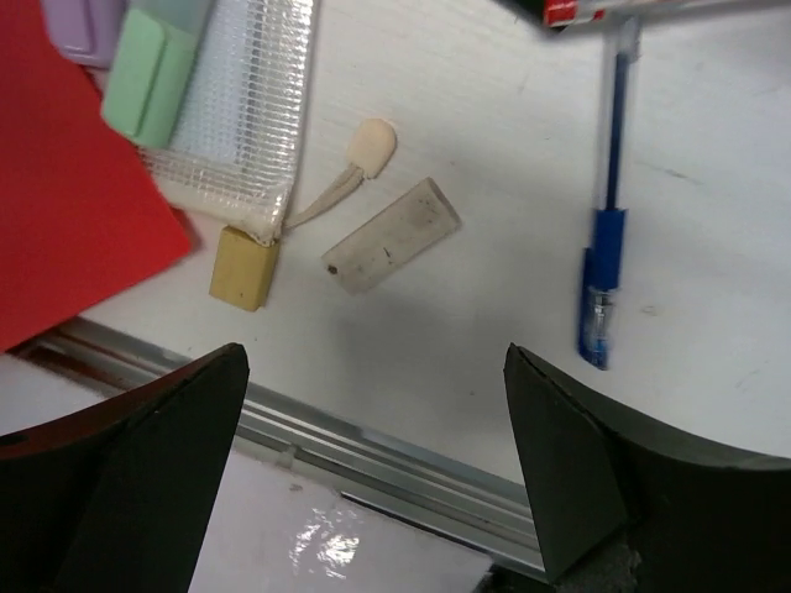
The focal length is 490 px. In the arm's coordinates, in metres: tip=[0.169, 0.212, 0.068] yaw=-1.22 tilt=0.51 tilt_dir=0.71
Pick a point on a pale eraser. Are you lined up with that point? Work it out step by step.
Pale eraser: at (391, 235)
Where the gripper would land: (408, 289)
Error right in the picture ≈ -0.006 m
Error up in the picture ≈ 0.024 m
Picture right, in the arm's axes = (cos(yaw), sin(yaw)) = (cos(-1.22), sin(-1.22)) = (0.344, -0.939)
Picture up, in the arm's axes = (-sin(yaw), cos(yaw)) = (0.939, 0.344)
Move = error right · picture right + error up · picture up = -0.006 · (0.344, -0.939) + 0.024 · (0.939, 0.344) = (0.020, 0.014) m
New position = tip + move = (0.169, 0.212) + (0.020, 0.014) = (0.189, 0.226) m
Distance to move = √(0.020² + 0.014²) = 0.024 m
Lined up (within 0.02 m)? 0.024 ≥ 0.02, so no
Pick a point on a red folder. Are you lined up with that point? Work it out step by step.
Red folder: at (62, 198)
Where the gripper would land: (408, 289)
Error right in the picture ≈ -0.149 m
Error up in the picture ≈ 0.033 m
Picture right, in the arm's axes = (cos(yaw), sin(yaw)) = (cos(-1.22), sin(-1.22)) = (0.344, -0.939)
Picture up, in the arm's axes = (-sin(yaw), cos(yaw)) = (0.939, 0.344)
Move = error right · picture right + error up · picture up = -0.149 · (0.344, -0.939) + 0.033 · (0.939, 0.344) = (-0.020, 0.151) m
New position = tip + move = (0.169, 0.212) + (-0.020, 0.151) = (0.149, 0.363) m
Distance to move = √((-0.020)² + 0.151²) = 0.152 m
Lined up (within 0.02 m)? 0.152 ≥ 0.02, so no
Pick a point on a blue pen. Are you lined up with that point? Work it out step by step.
Blue pen: at (606, 266)
Where the gripper would land: (408, 289)
Error right in the picture ≈ 0.074 m
Error up in the picture ≈ 0.018 m
Picture right, in the arm's axes = (cos(yaw), sin(yaw)) = (cos(-1.22), sin(-1.22)) = (0.344, -0.939)
Picture up, in the arm's axes = (-sin(yaw), cos(yaw)) = (0.939, 0.344)
Move = error right · picture right + error up · picture up = 0.074 · (0.344, -0.939) + 0.018 · (0.939, 0.344) = (0.042, -0.063) m
New position = tip + move = (0.169, 0.212) + (0.042, -0.063) = (0.211, 0.149) m
Distance to move = √(0.042² + (-0.063)²) = 0.076 m
Lined up (within 0.02 m)? 0.076 ≥ 0.02, so no
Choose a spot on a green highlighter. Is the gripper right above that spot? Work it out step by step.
Green highlighter: at (155, 80)
Where the gripper would land: (408, 289)
Error right in the picture ≈ -0.086 m
Error up in the picture ≈ 0.078 m
Picture right, in the arm's axes = (cos(yaw), sin(yaw)) = (cos(-1.22), sin(-1.22)) = (0.344, -0.939)
Picture up, in the arm's axes = (-sin(yaw), cos(yaw)) = (0.939, 0.344)
Move = error right · picture right + error up · picture up = -0.086 · (0.344, -0.939) + 0.078 · (0.939, 0.344) = (0.044, 0.108) m
New position = tip + move = (0.169, 0.212) + (0.044, 0.108) = (0.213, 0.320) m
Distance to move = √(0.044² + 0.108²) = 0.117 m
Lined up (within 0.02 m)? 0.117 ≥ 0.02, so no
